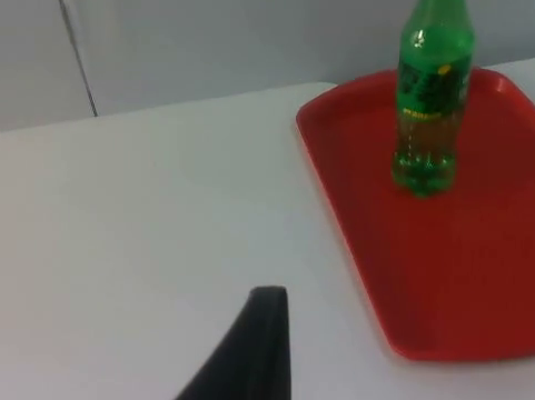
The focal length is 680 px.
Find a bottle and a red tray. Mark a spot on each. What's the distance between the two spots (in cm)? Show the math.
Bottle: pixel (438, 33), depth ≈ 54.6 cm
Red tray: pixel (529, 260), depth ≈ 59.0 cm
Difference across the image ≈ 20.7 cm
Depth difference = 59.0 - 54.6 = 4.4 cm
Straight-line distance = √(difference across the image² + depth difference²) = √(20.7² + 4.4²) = 21.2 cm
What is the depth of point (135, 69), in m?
0.755
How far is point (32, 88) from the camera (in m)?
0.742
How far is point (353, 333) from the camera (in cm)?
54.2
